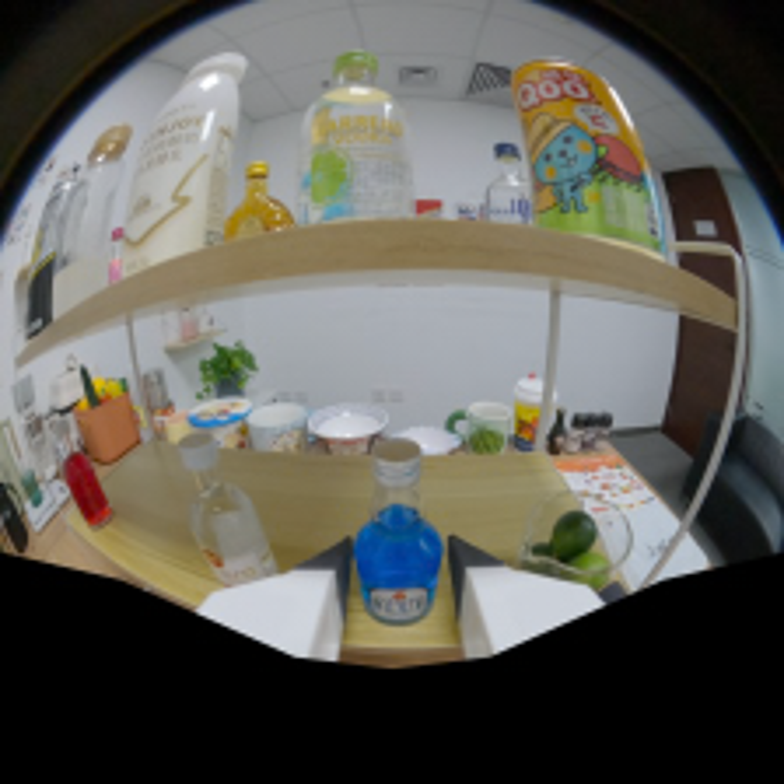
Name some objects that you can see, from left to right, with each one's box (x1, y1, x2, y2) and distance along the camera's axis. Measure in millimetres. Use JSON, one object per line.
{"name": "clear glass bottle", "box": [178, 434, 276, 588], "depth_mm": 117}
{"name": "green potted plant", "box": [196, 340, 259, 399], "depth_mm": 1258}
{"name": "small yellow bottle", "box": [224, 161, 294, 242], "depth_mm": 168}
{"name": "white bowl", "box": [308, 402, 388, 455], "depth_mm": 551}
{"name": "green lime", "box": [312, 150, 350, 203], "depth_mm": 68}
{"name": "white bowl", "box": [396, 427, 462, 455], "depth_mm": 575}
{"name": "clear glass bottle", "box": [486, 144, 532, 224], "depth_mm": 147}
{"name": "clear glass bowl", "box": [518, 490, 634, 592], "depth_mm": 113}
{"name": "green lime", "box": [550, 511, 598, 564], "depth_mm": 118}
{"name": "green lime", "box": [567, 553, 609, 592], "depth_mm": 98}

